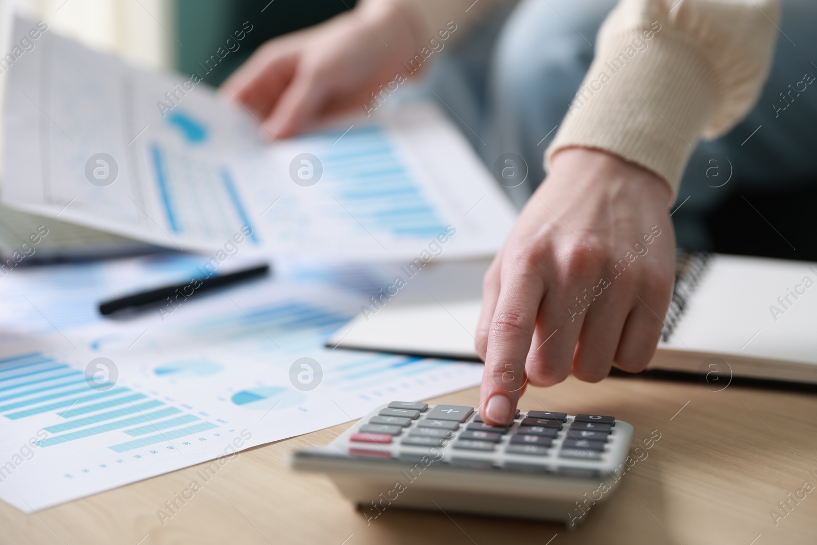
### So how long's the calculator keypad @ (483, 438) (centimeters)?
10.1

### Can you see whether the plus sign key @ (450, 412) or the black pen @ (173, 289) is farther from the camera?
black pen

### Give the true size of the plus sign key @ (450, 412) along its longest axis. (Unit: centimeters)
2.0

